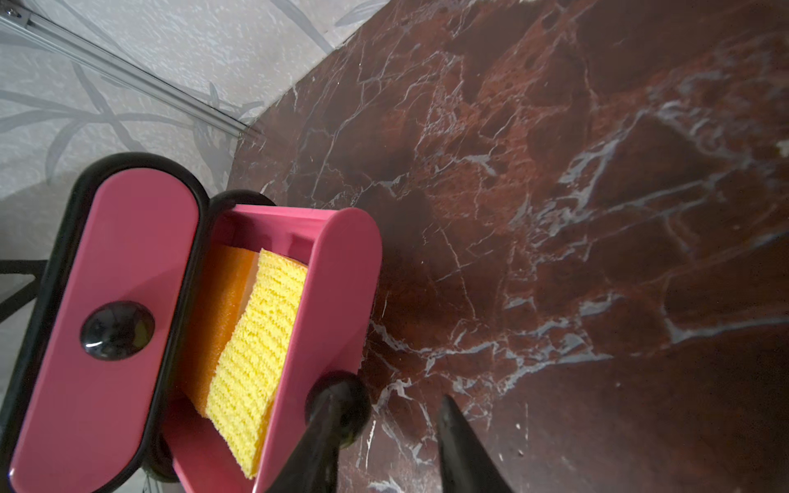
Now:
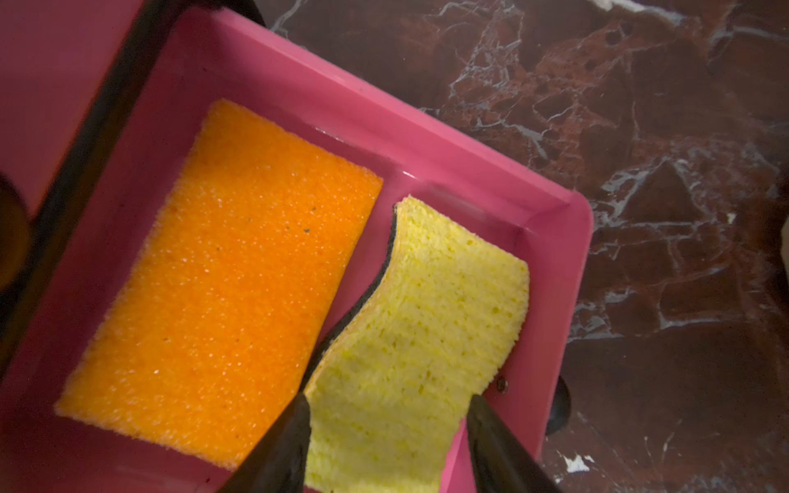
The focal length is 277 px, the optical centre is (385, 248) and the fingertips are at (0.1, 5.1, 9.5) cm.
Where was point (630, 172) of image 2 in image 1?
[593, 150]
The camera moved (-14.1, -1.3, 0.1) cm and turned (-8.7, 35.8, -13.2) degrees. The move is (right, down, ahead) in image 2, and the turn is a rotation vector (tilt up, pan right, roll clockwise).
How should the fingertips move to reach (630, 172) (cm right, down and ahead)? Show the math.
Match in image 1: (593, 150)
Lens distortion: small
With the camera's turn undone = (593, 150) rotated by (8.7, -35.8, 13.2) degrees = (413, 152)
Parallax in x = 413 - 630 = -217 px
Pixels from centre = 413 - 385 = 28 px
Depth = (focal length * move right - pixels from centre * move ahead) / parallax = (277 * (-14.1) - 28 * 0.1) / (-217) = (-3905.7 - 2.8) / (-217) = -3908.5 / (-217) = 18.0 cm
Right of the camera ≈ 16.0 cm
Down from the camera ≈ -4.6 cm
From the fingertips = (right, down, depth) - fingertips = (16.0, -4.6, 18.0) - (0.1, 5.1, 9.5) = (15.9, -9.7, 8.5) cm
Between the fingers? no
